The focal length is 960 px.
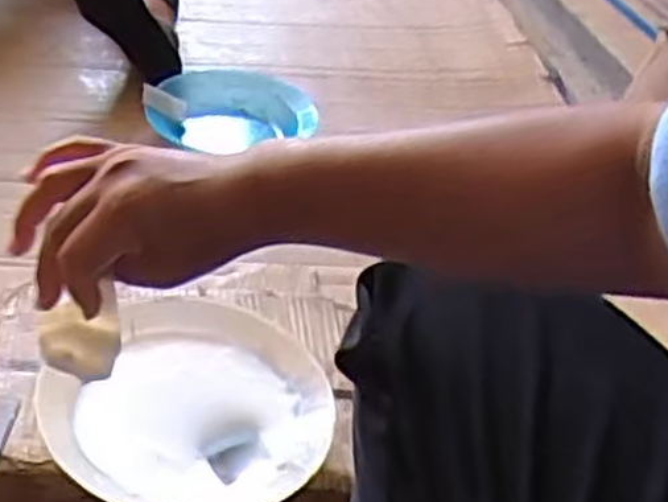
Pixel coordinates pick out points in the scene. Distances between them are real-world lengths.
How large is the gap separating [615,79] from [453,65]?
26.6cm

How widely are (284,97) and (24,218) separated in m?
0.753

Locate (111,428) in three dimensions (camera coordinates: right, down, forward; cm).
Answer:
(-16.2, 13.0, 70.2)

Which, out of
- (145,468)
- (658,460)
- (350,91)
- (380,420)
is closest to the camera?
(658,460)

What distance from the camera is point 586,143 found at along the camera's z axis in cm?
46.1

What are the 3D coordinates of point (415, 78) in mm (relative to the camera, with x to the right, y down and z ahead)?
(114, -244, 1371)

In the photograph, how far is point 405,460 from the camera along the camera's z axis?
56.5 cm

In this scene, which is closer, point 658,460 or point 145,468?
point 658,460

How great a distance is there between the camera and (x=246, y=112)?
1.239 metres

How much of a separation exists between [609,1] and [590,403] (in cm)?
124.9

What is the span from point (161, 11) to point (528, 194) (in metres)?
0.976

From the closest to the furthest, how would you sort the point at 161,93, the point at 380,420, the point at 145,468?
the point at 380,420, the point at 145,468, the point at 161,93

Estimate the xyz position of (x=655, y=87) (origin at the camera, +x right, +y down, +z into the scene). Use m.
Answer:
(0.356, -0.185, 1.125)

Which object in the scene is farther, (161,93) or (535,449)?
(161,93)

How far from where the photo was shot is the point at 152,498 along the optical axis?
25.72 inches

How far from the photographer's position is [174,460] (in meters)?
0.703

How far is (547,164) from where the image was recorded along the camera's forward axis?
0.466 meters

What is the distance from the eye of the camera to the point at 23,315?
2.631ft

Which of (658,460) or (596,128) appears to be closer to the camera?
(596,128)

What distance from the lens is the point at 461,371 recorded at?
0.557 m

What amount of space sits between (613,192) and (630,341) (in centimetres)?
10.3

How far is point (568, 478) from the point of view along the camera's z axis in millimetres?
528

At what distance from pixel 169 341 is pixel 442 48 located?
2.680ft
